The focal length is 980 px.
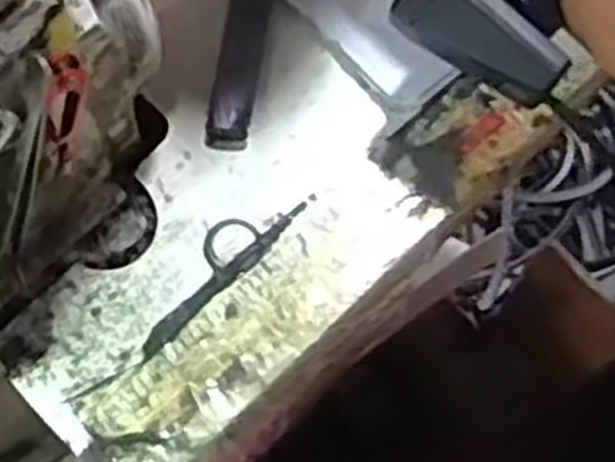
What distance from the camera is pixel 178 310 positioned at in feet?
1.41

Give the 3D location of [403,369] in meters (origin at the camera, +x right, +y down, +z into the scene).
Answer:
(0.103, 0.154, 1.090)

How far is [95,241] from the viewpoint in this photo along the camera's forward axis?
446 mm

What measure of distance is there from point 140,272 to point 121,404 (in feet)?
0.20

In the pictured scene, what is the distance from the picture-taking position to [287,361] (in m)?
0.42

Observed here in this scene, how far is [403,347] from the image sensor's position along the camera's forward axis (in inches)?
42.72

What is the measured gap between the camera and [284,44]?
0.48 m

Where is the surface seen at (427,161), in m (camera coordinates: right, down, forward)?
(0.054, -0.031, 0.459)

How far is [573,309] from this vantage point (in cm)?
64.2

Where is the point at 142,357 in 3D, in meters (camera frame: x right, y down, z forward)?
(-0.073, 0.056, 0.424)

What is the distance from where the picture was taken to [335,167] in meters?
0.46

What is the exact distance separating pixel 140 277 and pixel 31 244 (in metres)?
0.05

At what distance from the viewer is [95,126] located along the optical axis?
0.41m

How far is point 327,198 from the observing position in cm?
45.2
